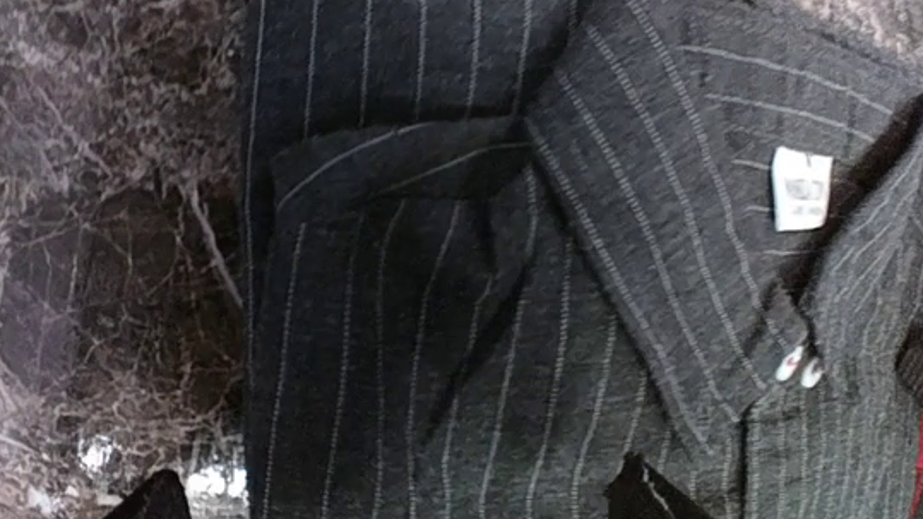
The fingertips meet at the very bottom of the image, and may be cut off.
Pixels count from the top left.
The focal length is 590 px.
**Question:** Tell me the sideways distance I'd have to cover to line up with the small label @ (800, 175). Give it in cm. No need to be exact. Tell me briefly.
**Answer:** About 11 cm to the right.

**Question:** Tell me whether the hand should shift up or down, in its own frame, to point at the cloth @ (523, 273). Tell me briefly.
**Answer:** Go up.

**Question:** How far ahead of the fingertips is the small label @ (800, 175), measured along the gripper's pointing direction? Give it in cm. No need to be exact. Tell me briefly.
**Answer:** About 7 cm, forward only.

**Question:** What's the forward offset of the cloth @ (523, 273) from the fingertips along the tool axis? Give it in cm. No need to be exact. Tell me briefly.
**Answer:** 4 cm along the approach axis.

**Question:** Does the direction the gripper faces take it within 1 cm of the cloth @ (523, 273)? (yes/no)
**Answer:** No

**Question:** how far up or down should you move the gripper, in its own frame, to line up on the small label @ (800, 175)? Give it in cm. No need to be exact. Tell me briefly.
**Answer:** Shift 3 cm up to line up.

